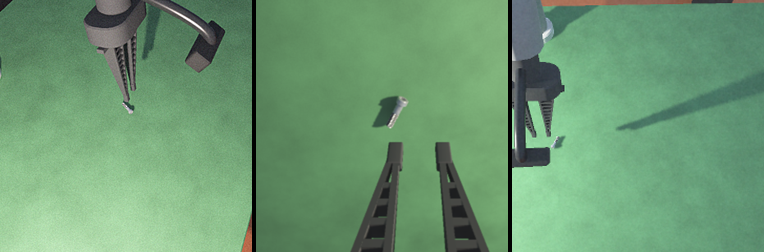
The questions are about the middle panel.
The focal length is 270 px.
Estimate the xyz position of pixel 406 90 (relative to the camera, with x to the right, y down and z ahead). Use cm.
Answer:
(2.0, -2.8, 21.2)

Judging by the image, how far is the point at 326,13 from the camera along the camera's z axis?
185mm

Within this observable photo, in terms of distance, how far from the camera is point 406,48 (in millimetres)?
194

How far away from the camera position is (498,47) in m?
0.189

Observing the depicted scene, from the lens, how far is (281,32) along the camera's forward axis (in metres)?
0.194

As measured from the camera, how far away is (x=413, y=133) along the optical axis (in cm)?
23.3

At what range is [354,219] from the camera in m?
0.292

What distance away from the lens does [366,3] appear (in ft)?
0.588

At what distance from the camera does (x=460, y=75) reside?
0.664 ft

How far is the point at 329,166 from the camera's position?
25.6 cm

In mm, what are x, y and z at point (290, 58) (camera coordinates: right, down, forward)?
(-67, -50, 204)

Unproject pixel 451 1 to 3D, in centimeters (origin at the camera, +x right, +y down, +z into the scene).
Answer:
(4.8, -8.5, 17.5)
